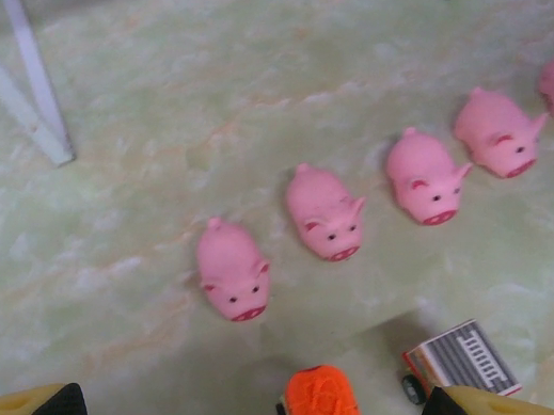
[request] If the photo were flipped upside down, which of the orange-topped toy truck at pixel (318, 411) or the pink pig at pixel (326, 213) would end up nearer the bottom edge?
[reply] the pink pig
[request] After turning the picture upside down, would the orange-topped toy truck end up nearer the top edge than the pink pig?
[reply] yes
